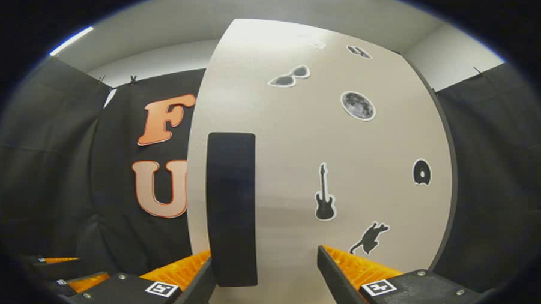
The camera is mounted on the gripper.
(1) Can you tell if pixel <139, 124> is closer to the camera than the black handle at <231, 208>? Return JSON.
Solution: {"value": false}
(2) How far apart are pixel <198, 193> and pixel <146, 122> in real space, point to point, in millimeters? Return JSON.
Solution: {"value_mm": 849}
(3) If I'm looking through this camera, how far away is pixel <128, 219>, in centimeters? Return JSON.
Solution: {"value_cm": 62.8}
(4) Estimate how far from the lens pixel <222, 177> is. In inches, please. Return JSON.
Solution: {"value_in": 4.8}
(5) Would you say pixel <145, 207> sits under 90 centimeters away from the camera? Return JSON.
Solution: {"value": true}
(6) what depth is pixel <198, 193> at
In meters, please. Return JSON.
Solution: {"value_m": 0.137}
